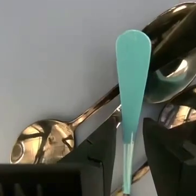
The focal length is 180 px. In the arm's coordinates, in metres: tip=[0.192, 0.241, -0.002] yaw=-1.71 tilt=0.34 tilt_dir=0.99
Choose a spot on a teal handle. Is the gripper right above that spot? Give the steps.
Teal handle: at (131, 81)
Where the gripper would land: (134, 128)
Gap right in the picture ≈ 0.002 m
Gap up in the picture ≈ 0.032 m
Picture right, in the arm's axes = (cos(yaw), sin(yaw)) = (cos(-1.71), sin(-1.71)) = (-0.139, -0.990)
Picture up, in the arm's axes = (-sin(yaw), cos(yaw)) = (0.990, -0.139)
Move = gap right × picture right + gap up × picture up = 0.002 × (-0.139, -0.990) + 0.032 × (0.990, -0.139) = (0.031, -0.006) m
New position = tip + move = (0.192, 0.241) + (0.031, -0.006) = (0.223, 0.235) m
Distance to move = √(0.031² + (-0.006)²) = 0.032 m
Lined up (within 0.02 m)? 0.032 ≥ 0.02, so no
